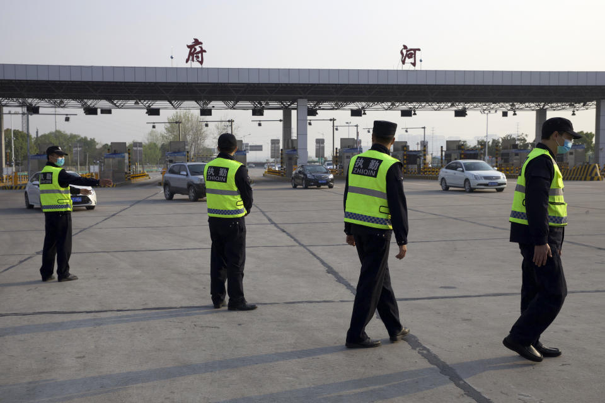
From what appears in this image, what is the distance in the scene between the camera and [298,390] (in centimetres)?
395

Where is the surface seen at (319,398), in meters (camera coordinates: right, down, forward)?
(0.11, 1.30, 3.82)

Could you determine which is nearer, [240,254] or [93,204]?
[240,254]

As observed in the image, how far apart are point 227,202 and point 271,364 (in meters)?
2.20

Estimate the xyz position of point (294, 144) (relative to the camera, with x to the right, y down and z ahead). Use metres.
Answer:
(-0.80, -5.80, 58.69)

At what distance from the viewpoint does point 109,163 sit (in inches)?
1873

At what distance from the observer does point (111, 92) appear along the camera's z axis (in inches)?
1741

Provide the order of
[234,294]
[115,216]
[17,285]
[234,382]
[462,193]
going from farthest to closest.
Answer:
[462,193] → [115,216] → [17,285] → [234,294] → [234,382]

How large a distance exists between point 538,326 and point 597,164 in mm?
43740

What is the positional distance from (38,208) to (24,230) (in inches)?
284

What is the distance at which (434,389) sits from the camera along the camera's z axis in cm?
394

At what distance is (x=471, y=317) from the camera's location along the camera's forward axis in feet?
18.7

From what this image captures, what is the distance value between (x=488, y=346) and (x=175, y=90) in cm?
4230

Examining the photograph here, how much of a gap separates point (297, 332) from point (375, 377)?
48.9 inches

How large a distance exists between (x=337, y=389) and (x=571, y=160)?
179ft

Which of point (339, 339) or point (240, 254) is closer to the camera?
point (339, 339)

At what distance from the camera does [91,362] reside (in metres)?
4.55

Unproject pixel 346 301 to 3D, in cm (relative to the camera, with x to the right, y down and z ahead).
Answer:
(49, 112, 642)

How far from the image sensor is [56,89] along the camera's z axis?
140ft

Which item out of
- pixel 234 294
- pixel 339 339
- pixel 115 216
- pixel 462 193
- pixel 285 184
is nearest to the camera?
pixel 339 339

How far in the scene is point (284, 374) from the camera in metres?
4.26

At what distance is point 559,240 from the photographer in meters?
4.37

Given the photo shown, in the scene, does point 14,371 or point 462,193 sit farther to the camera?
point 462,193
